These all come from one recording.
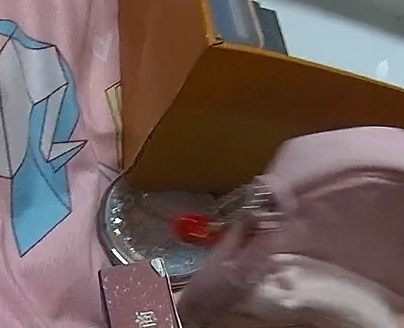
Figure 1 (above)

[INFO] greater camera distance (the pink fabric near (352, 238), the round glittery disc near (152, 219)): the round glittery disc
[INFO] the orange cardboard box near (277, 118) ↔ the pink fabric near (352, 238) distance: 7.9 centimetres
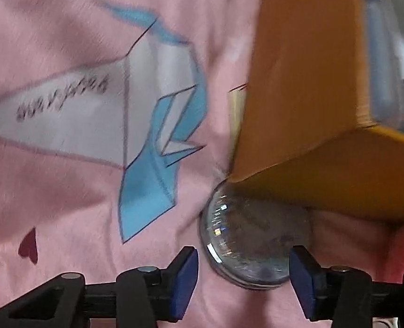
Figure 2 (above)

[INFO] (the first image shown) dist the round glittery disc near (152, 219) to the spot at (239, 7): 11.9 centimetres
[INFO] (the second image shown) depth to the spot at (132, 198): 16.6 centimetres
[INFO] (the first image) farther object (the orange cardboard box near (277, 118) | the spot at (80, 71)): the spot at (80, 71)
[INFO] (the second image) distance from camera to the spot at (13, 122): 11.3 centimetres
